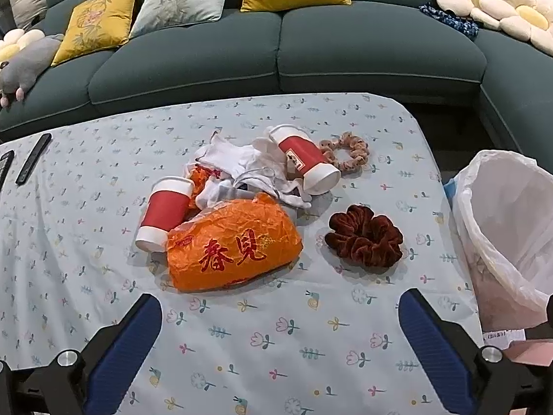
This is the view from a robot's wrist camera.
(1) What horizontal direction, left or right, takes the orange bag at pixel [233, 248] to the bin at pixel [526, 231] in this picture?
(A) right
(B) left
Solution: (A)
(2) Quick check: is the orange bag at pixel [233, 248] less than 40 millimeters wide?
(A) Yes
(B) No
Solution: (B)
